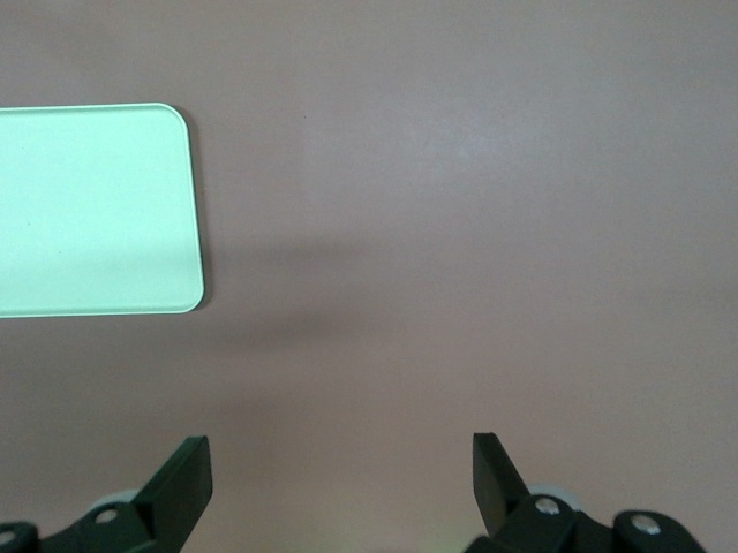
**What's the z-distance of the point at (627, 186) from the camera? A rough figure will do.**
0.56 m

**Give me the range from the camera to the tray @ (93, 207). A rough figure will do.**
0.57 m

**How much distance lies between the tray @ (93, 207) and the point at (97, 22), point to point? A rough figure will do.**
0.22 m

